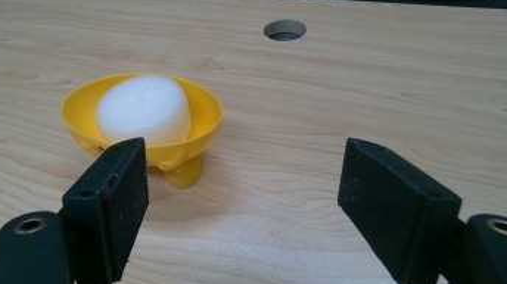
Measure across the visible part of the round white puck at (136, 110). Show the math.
Real span ~ 6.3 cm
Opposite edges: (96, 110), (187, 110)
Span in the image = 187 - 96 = 91 px
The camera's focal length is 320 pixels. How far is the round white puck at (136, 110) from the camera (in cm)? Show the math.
Distance from the camera = focal length * real span / span in the image = 320 * 6.3 / 91 = 22.2 cm
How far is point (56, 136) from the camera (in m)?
0.30
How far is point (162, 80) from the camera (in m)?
0.23
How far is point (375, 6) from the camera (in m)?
0.39
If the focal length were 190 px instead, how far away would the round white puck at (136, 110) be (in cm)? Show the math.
Distance from the camera = focal length * real span / span in the image = 190 * 6.3 / 91 = 13.2 cm
